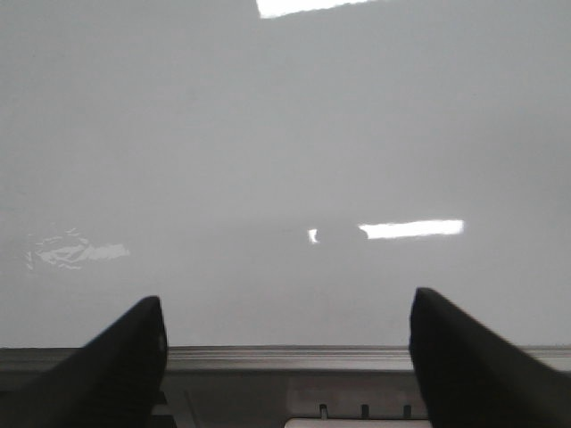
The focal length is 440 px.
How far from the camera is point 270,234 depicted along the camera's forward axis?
0.337 m

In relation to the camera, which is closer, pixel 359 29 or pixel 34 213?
pixel 359 29

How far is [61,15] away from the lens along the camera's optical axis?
0.363m

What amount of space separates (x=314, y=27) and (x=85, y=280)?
271mm

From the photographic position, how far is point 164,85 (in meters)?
0.351

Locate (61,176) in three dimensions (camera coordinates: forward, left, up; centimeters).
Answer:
(36.2, 18.7, 2.3)

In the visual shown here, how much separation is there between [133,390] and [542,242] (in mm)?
304

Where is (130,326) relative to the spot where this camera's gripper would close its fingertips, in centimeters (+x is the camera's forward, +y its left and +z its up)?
(-2.3, 3.5, 0.6)

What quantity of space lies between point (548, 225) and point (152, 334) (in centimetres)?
29.9

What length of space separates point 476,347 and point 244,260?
0.265 meters

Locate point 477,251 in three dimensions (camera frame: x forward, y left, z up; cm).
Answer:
(31.7, -13.6, -3.3)

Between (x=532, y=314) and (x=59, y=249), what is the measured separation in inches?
14.41

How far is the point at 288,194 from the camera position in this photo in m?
0.336

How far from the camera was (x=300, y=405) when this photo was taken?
425 mm

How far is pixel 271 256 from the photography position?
1.104ft

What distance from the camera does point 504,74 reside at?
0.314 metres

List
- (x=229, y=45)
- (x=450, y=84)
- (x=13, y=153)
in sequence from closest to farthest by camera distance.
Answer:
1. (x=450, y=84)
2. (x=229, y=45)
3. (x=13, y=153)

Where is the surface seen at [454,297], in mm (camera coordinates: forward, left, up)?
(320, -120, -68)

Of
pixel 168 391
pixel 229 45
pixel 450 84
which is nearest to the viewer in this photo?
pixel 450 84

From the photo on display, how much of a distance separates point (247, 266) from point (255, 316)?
3.9 centimetres

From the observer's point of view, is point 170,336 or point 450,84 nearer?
point 450,84

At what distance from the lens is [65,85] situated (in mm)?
362

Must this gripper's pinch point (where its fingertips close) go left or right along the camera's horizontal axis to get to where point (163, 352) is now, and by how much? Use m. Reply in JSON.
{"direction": "left", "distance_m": 0.032}

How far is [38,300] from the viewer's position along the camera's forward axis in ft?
1.187

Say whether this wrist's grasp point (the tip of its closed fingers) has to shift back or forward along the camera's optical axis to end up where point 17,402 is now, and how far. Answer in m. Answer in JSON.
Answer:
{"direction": "back", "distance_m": 0.049}

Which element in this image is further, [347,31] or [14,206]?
[14,206]

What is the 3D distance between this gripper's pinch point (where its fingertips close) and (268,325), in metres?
0.228
